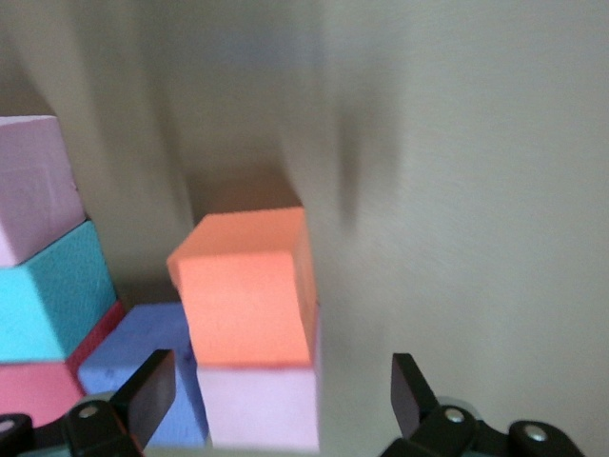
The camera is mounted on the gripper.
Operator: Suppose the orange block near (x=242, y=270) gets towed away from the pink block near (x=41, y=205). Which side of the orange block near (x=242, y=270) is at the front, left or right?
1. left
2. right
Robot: 2.
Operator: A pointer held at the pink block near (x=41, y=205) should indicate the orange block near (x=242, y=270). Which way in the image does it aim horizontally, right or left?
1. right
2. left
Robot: 1.
